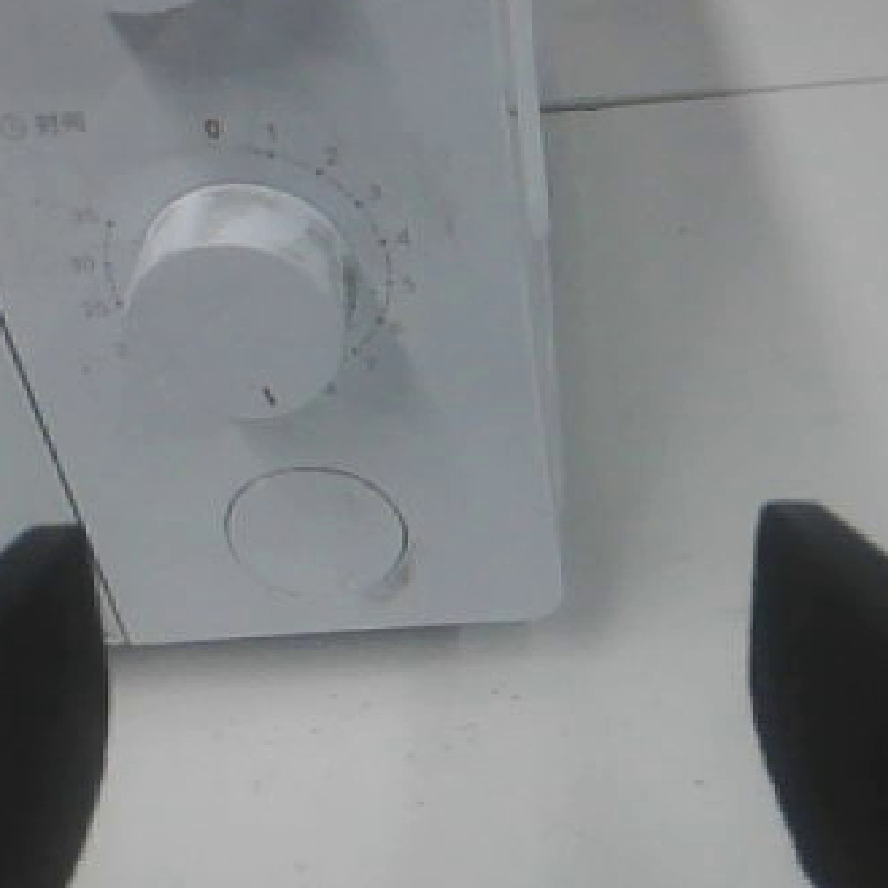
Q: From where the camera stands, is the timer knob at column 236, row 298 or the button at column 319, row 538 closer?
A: the timer knob
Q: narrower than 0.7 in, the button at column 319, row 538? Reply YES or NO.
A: NO
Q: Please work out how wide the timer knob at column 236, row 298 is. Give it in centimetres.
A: 3.4 cm
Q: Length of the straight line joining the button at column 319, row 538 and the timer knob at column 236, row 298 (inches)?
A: 2.6 in
